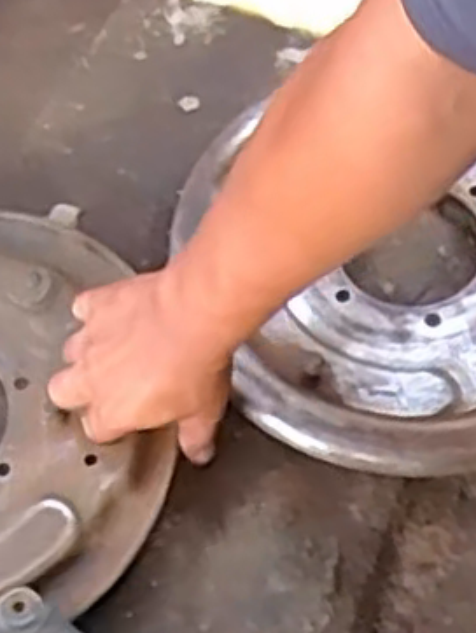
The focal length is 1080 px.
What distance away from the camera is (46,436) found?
2.138 feet

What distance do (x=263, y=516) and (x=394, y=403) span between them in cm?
10.4

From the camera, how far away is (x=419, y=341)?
2.194ft

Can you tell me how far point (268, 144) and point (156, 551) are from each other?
0.977ft

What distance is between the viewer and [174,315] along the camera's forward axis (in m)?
0.53

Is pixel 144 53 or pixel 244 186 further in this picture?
pixel 144 53

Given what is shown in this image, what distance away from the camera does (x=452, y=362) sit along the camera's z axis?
26.02 inches

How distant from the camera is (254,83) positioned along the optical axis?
2.635 ft

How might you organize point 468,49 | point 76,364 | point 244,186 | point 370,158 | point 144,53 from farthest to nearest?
point 144,53 → point 76,364 → point 244,186 → point 370,158 → point 468,49

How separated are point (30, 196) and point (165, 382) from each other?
0.827ft

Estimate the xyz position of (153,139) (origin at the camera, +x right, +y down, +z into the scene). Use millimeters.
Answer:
(-63, -130, 788)

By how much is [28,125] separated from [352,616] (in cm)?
42.1

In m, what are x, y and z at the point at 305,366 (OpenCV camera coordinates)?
(0.040, 0.030, 0.658)

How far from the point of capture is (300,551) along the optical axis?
2.097 feet

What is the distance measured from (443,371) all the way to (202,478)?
6.23 inches

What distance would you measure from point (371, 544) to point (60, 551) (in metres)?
0.18

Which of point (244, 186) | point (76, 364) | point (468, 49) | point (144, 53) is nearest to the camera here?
point (468, 49)

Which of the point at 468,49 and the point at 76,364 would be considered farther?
the point at 76,364

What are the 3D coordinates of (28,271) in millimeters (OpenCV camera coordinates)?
(-135, -29, 687)

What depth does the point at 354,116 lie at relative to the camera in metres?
0.40

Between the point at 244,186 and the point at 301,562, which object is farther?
the point at 301,562

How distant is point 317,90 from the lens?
0.41 m

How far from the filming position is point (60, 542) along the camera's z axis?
0.62m
